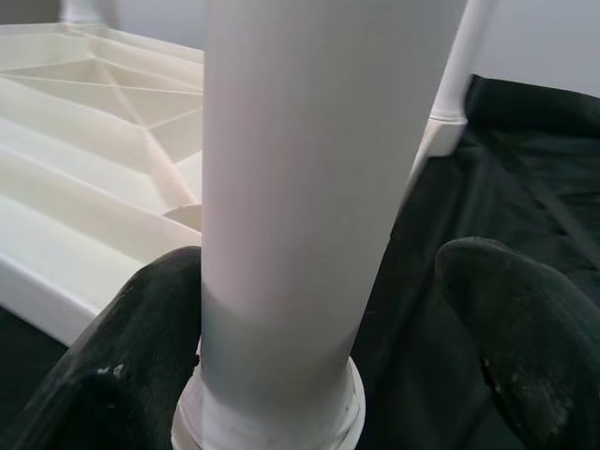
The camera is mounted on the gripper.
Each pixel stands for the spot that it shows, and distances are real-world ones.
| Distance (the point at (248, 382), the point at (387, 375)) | 3 inches |
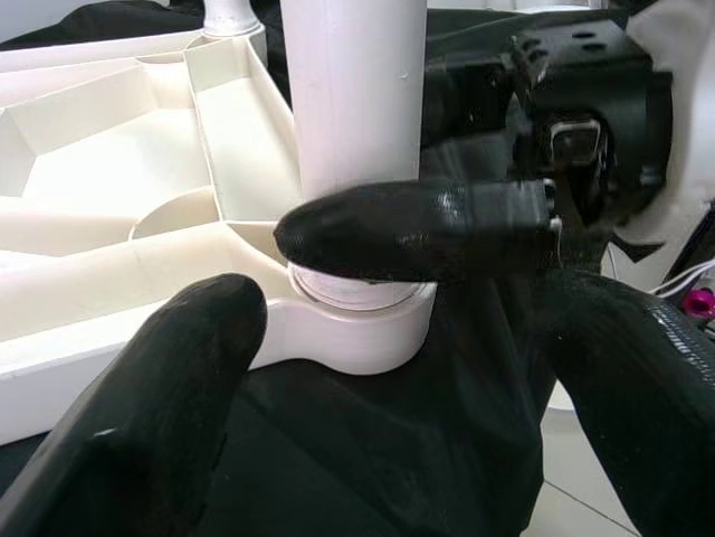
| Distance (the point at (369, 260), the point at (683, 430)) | 3 inches |
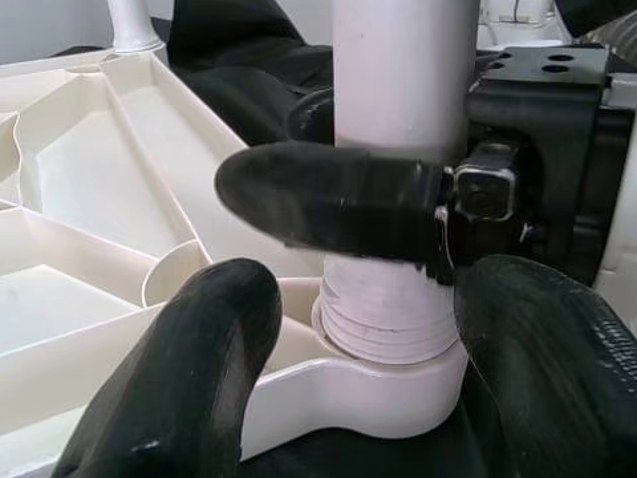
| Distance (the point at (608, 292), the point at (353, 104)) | 3 inches |
